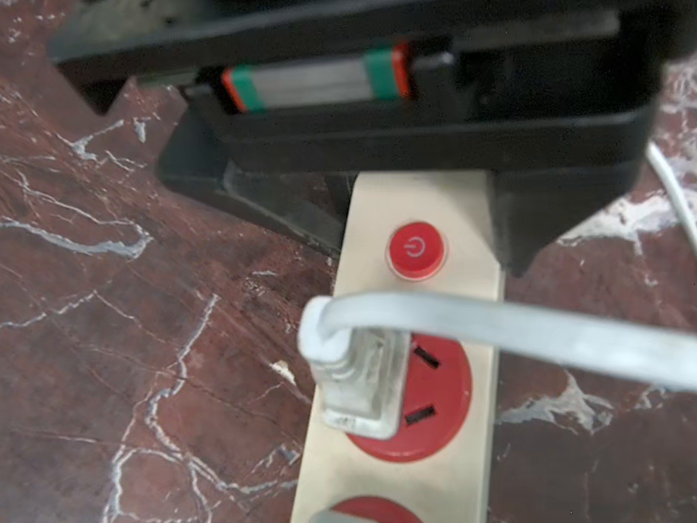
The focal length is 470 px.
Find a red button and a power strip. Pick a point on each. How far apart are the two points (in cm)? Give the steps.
Red button: at (413, 245), depth: about 13.3 cm
Power strip: at (437, 485), depth: about 11.2 cm
Difference across the image: about 5.5 cm
Depth difference = 13.3 - 11.2 = 2.1 cm
Straight-line distance = sqrt(difference across the image^2 + depth difference^2) = sqrt(5.5^2 + 2.1^2) = 5.9 cm
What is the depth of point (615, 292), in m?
0.171
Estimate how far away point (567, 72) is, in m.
0.063
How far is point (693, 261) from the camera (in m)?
0.177
